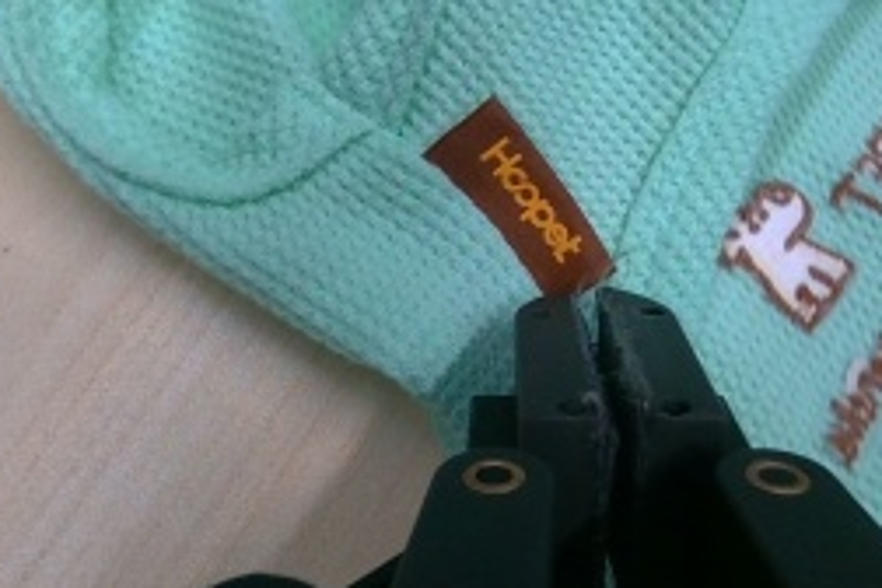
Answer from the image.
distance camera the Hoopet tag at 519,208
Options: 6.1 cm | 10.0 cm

10.0 cm

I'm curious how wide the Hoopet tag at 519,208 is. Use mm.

11 mm.

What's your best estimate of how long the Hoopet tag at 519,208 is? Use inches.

1.1 in.

